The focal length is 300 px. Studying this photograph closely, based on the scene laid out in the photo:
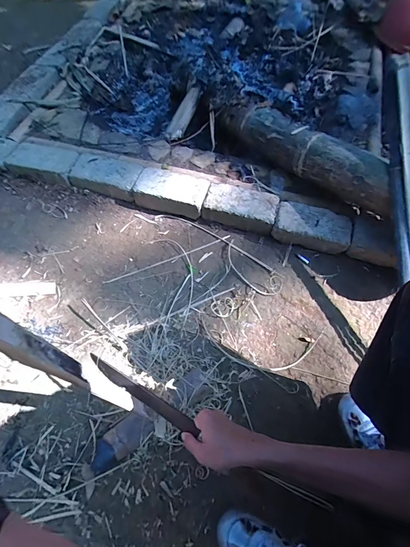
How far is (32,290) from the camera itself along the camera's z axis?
0.785m

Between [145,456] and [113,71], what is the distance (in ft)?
4.550

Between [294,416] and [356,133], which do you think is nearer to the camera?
[294,416]

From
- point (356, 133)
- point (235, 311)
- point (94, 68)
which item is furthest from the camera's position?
point (94, 68)

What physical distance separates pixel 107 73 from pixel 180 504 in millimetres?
1455

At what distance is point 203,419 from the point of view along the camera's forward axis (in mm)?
462

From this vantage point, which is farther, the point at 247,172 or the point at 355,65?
the point at 355,65

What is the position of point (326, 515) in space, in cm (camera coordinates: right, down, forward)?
(21.5, 42.6, 53.1)

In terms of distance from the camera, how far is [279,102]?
114.4 centimetres

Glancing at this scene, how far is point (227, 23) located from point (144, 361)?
155.4cm

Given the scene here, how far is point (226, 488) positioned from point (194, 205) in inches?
26.46

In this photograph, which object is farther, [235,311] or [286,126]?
[286,126]

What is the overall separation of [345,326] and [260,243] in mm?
315

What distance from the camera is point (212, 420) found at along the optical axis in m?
0.454

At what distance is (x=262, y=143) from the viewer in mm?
916

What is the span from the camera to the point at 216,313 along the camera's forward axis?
76.3 cm

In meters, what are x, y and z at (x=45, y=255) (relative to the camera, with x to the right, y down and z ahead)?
(-0.450, -0.050, 0.847)

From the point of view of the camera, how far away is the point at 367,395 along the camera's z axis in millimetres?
543

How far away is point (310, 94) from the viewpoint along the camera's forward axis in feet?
4.050

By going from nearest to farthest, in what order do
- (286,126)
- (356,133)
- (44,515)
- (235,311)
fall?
(44,515) < (235,311) < (286,126) < (356,133)

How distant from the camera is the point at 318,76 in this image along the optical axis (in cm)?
125.9

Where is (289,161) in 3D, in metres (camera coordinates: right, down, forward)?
(0.246, -0.324, 0.872)

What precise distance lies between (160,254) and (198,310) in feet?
0.663
